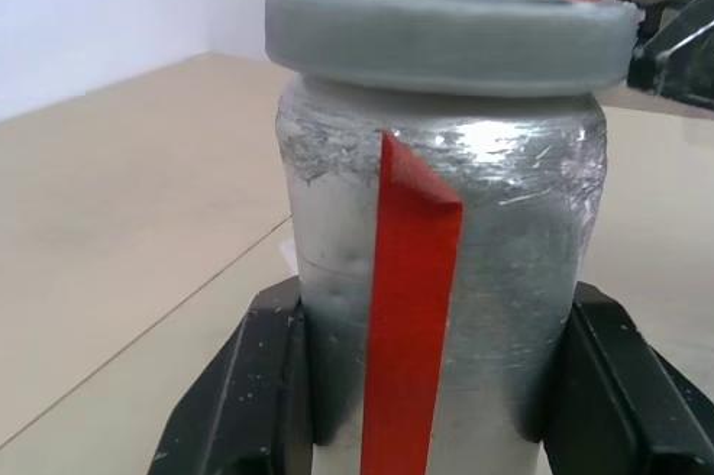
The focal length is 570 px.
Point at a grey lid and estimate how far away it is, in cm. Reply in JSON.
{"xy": [439, 39], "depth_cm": 5.7}
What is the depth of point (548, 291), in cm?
6.9
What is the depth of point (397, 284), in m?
0.065
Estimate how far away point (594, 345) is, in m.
0.071
